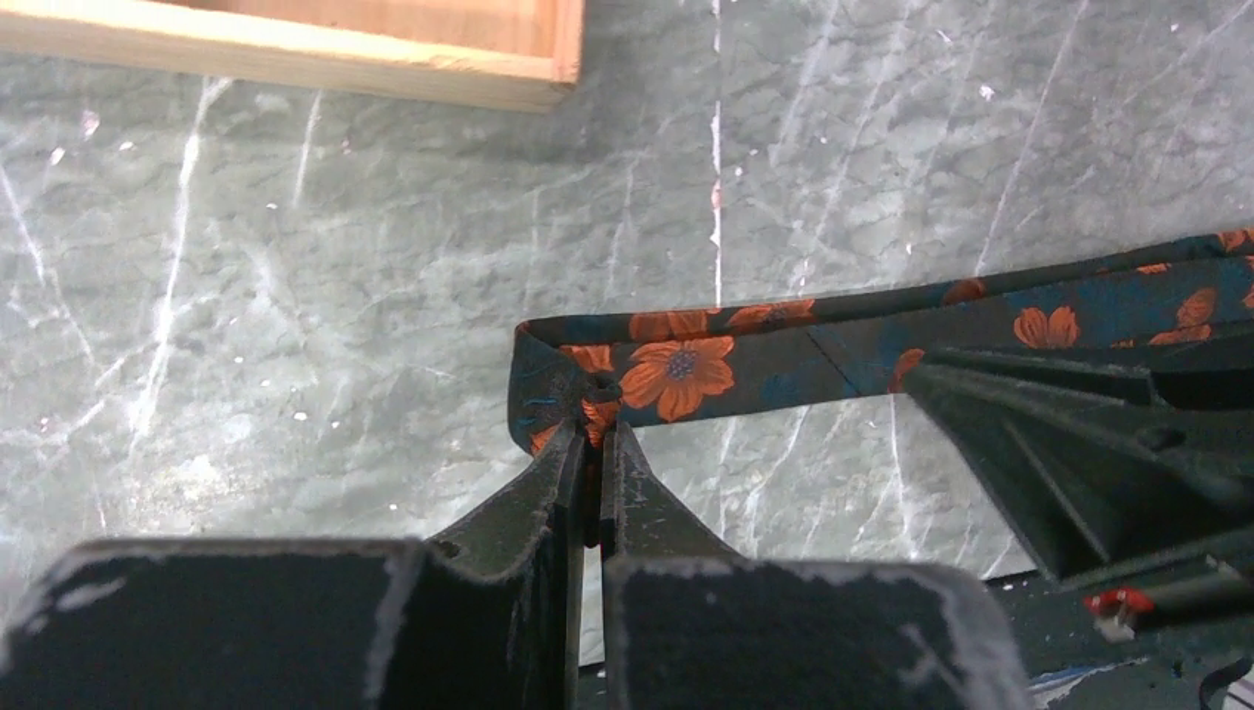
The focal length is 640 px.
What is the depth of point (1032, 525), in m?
0.20
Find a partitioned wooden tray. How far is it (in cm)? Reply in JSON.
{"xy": [481, 52], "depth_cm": 15.8}
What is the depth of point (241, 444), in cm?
20.9
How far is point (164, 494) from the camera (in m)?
0.21
